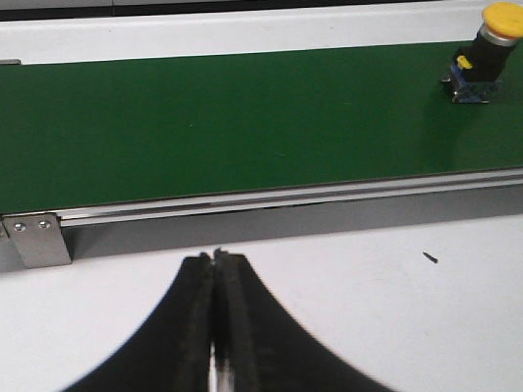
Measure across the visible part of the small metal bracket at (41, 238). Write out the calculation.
Actual size ≈ 3.4 cm
Endpoints: (16, 246), (60, 232)
Size in pixels = sqrt((60 - 16)^2 + (246 - 232)^2) = 46 px
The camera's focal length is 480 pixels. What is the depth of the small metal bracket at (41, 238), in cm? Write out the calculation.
Depth = focal length * actual size / size in pixels = 480 * 3.4 / 46 = 35.5 cm
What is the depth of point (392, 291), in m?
0.377
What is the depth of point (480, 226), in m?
0.419
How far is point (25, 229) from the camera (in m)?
0.326
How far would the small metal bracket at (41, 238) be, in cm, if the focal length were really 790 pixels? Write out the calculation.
Depth = focal length * actual size / size in pixels = 790 * 3.4 / 46 = 58.4 cm
